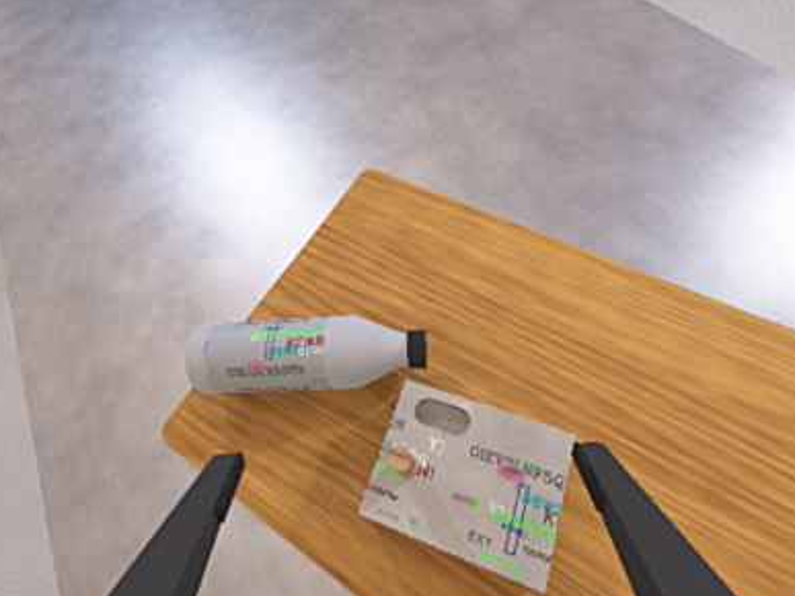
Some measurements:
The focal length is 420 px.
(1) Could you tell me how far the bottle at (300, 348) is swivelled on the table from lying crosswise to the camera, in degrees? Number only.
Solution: 0
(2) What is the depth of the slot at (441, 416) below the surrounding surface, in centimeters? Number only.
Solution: 1
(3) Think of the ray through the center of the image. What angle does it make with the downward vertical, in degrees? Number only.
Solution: 28
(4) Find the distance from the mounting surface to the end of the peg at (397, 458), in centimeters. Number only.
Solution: 5
